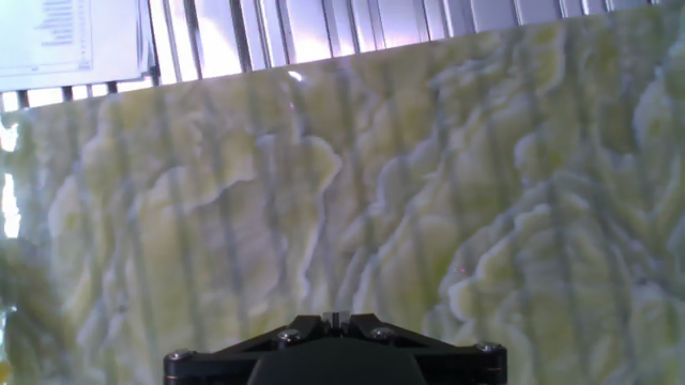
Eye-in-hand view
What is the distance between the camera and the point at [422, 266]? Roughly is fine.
around 42 centimetres
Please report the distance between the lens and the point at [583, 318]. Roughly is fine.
around 41 centimetres
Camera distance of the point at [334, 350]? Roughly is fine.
around 11 centimetres
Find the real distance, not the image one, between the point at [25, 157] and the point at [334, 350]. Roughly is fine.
around 42 centimetres
